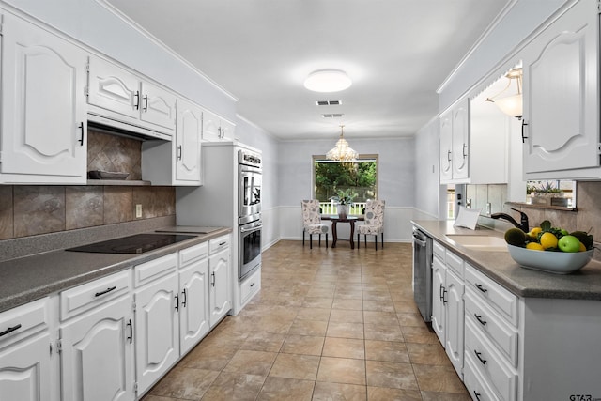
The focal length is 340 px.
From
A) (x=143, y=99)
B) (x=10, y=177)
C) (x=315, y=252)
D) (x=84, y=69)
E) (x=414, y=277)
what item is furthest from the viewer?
(x=315, y=252)

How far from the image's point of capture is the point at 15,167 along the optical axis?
1.58m

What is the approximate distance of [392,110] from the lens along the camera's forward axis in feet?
16.8

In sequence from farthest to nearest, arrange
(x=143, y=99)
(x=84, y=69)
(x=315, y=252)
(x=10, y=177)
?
1. (x=315, y=252)
2. (x=143, y=99)
3. (x=84, y=69)
4. (x=10, y=177)

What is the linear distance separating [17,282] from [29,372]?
0.37 meters

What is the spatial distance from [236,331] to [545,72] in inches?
113

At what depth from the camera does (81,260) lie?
183 cm

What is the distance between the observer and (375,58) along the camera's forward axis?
10.2 ft

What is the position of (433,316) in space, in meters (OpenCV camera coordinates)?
(1.16, 1.02, 2.94)

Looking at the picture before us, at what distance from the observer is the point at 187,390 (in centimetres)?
214

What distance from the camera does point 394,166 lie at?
777 cm

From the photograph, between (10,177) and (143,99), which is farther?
(143,99)

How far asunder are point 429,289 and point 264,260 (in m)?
3.43

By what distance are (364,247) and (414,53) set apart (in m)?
4.75

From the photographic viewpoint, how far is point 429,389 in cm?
215

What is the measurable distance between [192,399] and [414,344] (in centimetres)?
175

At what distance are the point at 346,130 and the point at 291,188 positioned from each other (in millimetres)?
2121

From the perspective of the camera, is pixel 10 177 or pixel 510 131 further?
pixel 510 131

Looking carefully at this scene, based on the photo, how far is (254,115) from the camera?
5.43m

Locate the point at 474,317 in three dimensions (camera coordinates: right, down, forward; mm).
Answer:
(984, 663, 1904)

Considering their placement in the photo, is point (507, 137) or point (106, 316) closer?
point (106, 316)

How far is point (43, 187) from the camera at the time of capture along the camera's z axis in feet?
6.68

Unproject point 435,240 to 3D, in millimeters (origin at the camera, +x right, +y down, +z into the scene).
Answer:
(1132, 339, 2832)
